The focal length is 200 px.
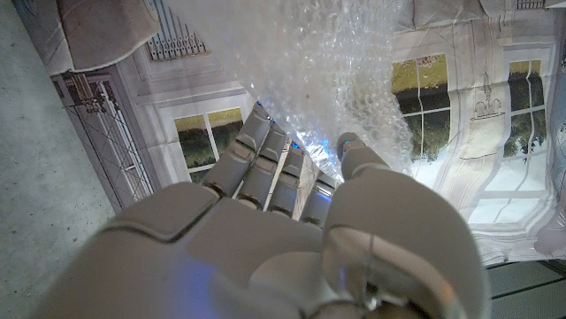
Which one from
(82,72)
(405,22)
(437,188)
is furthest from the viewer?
(437,188)

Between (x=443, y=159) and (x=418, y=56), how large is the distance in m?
0.258

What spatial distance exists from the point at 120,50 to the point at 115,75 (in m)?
0.051

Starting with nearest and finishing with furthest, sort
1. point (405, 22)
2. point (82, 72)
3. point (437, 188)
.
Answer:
point (82, 72)
point (405, 22)
point (437, 188)

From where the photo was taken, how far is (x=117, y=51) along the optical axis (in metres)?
0.415

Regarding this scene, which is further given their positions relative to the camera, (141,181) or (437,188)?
(437,188)

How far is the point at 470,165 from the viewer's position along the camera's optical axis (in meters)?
0.562

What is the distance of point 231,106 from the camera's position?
0.488 m

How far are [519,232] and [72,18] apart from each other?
1.362 metres

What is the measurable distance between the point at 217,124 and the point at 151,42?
20.3 cm

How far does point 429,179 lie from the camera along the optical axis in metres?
0.570

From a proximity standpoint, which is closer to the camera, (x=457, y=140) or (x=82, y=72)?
(x=82, y=72)

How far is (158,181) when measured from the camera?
513 mm

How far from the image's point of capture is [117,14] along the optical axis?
39.9 centimetres

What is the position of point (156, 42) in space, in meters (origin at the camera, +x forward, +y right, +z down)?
(0.428, -0.284, -0.250)

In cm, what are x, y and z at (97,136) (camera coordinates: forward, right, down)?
(45.1, -43.3, -6.5)

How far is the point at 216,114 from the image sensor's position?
1.591 feet

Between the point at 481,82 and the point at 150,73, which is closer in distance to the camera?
the point at 150,73

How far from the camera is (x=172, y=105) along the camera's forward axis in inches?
18.37

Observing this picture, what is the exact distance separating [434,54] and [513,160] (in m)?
0.383

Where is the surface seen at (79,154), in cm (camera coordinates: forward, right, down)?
(49.7, -52.5, -2.8)

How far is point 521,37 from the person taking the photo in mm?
523

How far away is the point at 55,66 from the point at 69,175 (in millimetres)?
244
